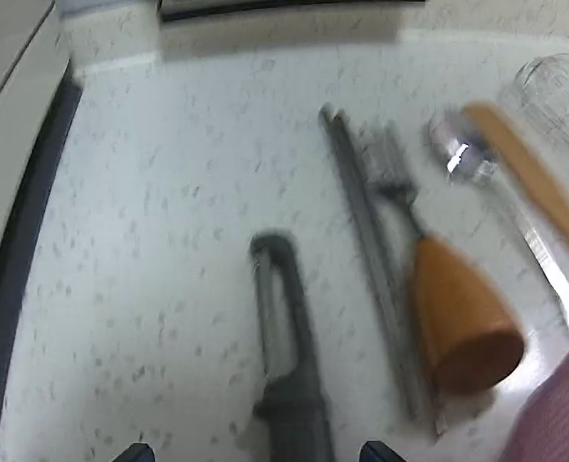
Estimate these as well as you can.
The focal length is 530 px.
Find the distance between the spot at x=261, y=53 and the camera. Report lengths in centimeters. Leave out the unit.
33.6

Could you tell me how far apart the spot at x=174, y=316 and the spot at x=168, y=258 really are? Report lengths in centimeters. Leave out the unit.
3.0

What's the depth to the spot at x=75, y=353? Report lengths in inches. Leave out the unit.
7.4

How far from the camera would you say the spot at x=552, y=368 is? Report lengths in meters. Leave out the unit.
0.176

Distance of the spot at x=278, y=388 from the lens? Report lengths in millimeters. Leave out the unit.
173

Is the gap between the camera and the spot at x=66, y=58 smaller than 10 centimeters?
no

